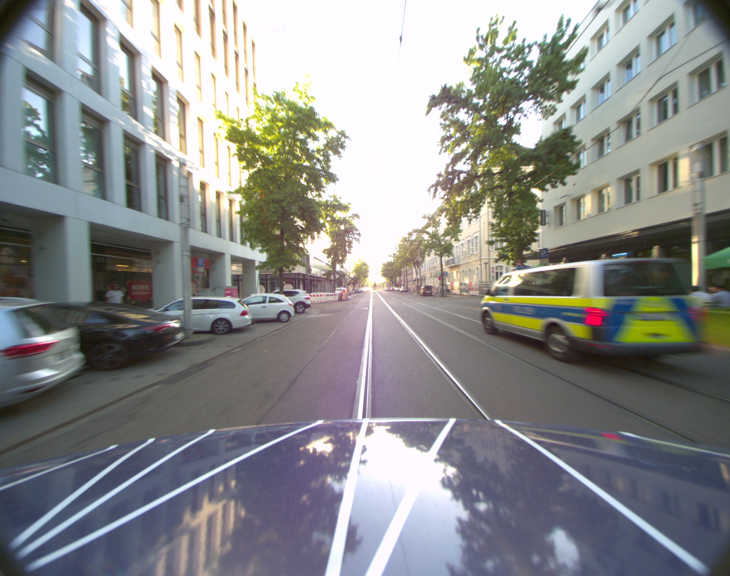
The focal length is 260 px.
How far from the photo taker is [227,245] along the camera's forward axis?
15.6 meters

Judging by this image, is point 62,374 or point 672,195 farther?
point 672,195

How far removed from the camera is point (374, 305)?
79.8ft

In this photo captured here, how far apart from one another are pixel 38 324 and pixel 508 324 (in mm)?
9149

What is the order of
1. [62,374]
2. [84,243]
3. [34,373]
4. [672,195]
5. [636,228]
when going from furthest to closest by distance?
[636,228]
[672,195]
[84,243]
[62,374]
[34,373]

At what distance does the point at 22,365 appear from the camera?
3447mm

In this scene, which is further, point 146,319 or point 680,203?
point 680,203

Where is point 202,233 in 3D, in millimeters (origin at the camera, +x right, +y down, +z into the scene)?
(-8896, -3118, 13882)

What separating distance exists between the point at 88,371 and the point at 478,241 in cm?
3577

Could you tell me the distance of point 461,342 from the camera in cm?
761

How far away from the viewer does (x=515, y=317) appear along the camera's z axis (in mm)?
6341

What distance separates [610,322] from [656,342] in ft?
1.83

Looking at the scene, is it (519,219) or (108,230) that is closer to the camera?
(108,230)

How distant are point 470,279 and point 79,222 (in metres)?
37.6

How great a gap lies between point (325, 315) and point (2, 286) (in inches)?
500

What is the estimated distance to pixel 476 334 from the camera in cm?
870

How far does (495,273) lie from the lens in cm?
3186

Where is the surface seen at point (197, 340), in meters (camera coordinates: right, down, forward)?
(-5.65, 1.66, 8.57)

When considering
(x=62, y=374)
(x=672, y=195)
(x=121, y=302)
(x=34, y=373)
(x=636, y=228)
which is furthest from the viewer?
(x=636, y=228)

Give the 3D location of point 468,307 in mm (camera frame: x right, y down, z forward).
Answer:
(7661, 1242, 19267)

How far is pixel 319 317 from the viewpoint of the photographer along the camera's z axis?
52.9 feet

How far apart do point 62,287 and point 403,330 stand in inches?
420

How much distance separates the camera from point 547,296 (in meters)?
5.29
